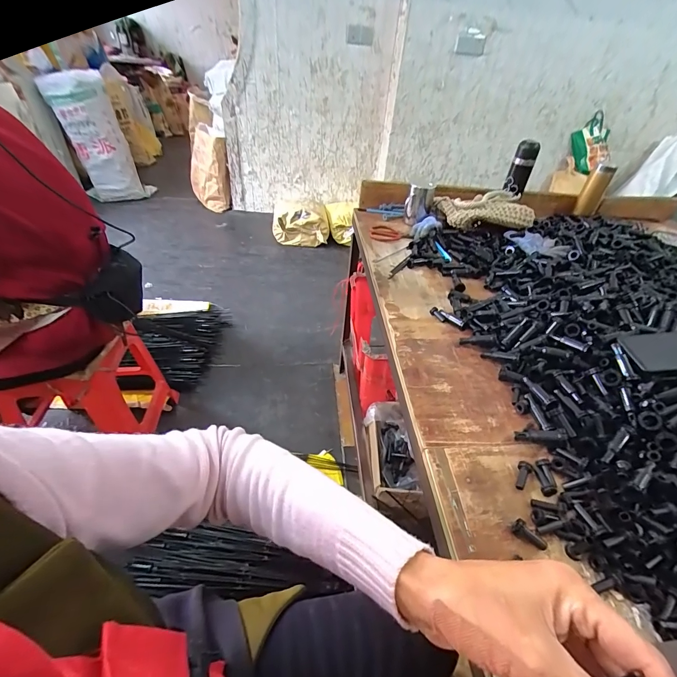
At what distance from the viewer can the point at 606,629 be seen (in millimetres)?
183

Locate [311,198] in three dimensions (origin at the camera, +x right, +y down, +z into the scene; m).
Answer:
(-0.199, -1.035, 2.629)

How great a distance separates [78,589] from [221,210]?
2.765m

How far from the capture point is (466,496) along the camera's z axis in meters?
0.457

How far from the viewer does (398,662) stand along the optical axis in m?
0.387

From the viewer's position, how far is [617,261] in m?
0.817

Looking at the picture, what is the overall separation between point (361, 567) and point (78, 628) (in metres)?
0.165

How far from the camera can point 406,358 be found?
64.3cm

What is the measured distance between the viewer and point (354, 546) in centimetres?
25.0

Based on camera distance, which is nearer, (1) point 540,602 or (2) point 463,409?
(1) point 540,602

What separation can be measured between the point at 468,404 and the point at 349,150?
2415mm

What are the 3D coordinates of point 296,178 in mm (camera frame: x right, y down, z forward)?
(-303, -1150, 2549)

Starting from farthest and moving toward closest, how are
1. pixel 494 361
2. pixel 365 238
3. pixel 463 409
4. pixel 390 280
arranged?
pixel 365 238 → pixel 390 280 → pixel 494 361 → pixel 463 409

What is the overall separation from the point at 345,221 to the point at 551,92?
4.583 feet

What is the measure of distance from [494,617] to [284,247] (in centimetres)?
235.5

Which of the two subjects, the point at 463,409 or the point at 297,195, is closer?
the point at 463,409

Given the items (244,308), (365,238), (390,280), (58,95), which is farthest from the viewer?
(58,95)

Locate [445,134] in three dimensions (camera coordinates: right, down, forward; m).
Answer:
(0.673, -1.290, 2.245)

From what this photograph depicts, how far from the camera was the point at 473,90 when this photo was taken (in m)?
2.117

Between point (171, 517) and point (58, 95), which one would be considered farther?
point (58, 95)

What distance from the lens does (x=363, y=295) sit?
1260 millimetres

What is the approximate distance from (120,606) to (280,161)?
8.853 feet

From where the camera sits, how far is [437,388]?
592mm
